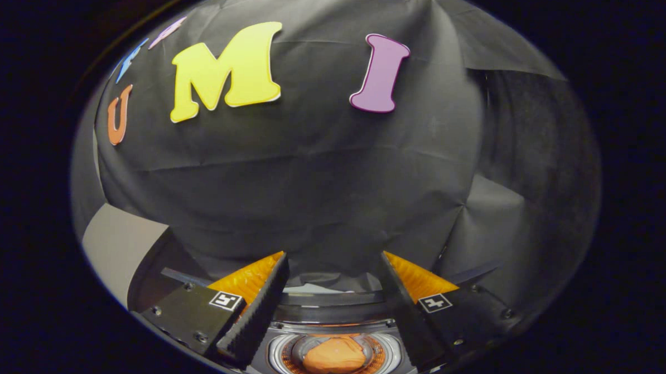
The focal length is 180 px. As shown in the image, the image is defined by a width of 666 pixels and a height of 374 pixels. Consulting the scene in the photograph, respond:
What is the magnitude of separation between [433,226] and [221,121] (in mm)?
750

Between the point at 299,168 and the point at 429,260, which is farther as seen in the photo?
the point at 429,260

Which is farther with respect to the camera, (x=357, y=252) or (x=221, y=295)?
(x=357, y=252)

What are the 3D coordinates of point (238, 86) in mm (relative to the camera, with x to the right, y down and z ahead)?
(-244, -292, 338)

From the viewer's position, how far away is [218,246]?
2.022ft

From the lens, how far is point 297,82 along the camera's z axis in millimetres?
364

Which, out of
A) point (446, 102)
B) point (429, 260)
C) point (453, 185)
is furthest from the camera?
point (429, 260)

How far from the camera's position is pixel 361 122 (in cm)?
44.3

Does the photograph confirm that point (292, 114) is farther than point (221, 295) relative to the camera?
Yes

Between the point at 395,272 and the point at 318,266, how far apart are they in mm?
668

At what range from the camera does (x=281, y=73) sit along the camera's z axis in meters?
0.343

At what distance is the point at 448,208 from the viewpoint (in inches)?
19.37

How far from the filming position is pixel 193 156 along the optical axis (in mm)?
413

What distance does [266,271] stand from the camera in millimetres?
110

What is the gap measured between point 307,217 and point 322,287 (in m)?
0.401

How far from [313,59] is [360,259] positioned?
0.779 meters

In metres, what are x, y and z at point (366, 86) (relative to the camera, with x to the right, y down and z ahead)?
(0.083, -0.297, 0.388)

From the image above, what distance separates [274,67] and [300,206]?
1.542ft

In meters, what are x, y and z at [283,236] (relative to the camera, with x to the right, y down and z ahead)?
(-0.181, 0.205, 0.610)

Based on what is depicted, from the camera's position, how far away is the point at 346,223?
0.598m

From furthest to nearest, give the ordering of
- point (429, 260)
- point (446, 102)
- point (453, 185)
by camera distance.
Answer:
point (429, 260), point (453, 185), point (446, 102)

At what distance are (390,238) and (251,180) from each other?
20.41 inches

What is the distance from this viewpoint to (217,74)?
299 mm
